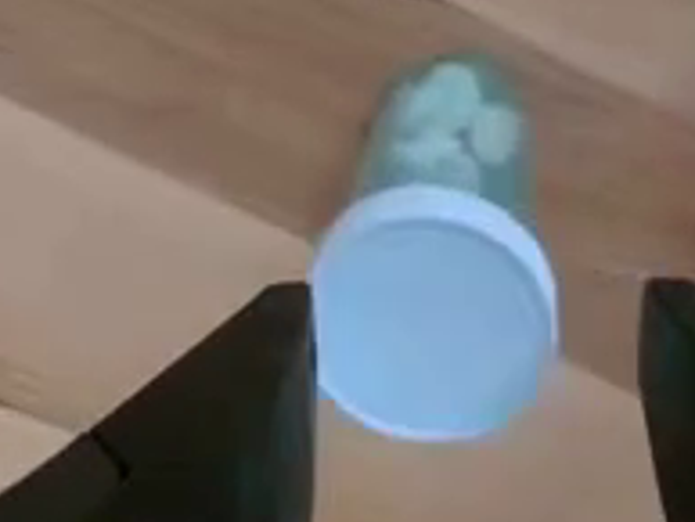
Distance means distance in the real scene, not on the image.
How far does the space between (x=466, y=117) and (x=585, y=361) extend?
2.06 inches

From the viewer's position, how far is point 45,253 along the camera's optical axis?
193 millimetres

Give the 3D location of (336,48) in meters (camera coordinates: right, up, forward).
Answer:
(-0.002, 0.032, 0.171)

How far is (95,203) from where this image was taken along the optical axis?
18.8 cm

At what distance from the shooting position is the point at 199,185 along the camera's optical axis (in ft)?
0.60

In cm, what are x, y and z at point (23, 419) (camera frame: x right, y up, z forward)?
(-5.6, -2.7, 20.8)

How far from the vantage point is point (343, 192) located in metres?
0.18

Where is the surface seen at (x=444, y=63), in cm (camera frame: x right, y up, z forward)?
(1.4, 2.9, 16.8)

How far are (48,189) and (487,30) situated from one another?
0.07 m

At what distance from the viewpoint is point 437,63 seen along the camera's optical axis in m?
0.17

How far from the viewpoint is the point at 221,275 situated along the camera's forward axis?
190 millimetres

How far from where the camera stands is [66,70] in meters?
0.18

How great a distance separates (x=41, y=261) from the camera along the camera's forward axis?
19.4 cm

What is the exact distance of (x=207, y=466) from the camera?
0.233 ft

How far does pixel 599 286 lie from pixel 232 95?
6.4 centimetres
